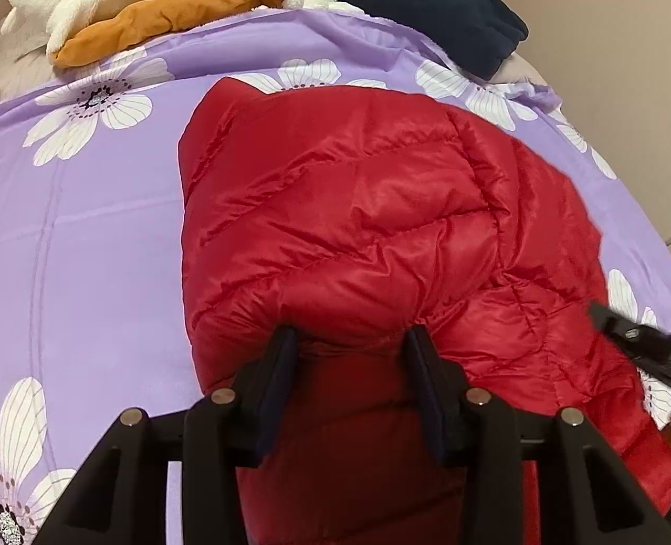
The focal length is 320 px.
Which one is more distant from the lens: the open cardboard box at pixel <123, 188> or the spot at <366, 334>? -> I can't find the open cardboard box in this picture.
How far does the camera sit from the purple flowered bedspread at pixel <94, 237>? Give it in cm. A rough figure will do. -> About 24 cm.
For my depth test, please say which of the spot at <258, 379> and the spot at <532, 263> is the farther object. -> The spot at <532, 263>.
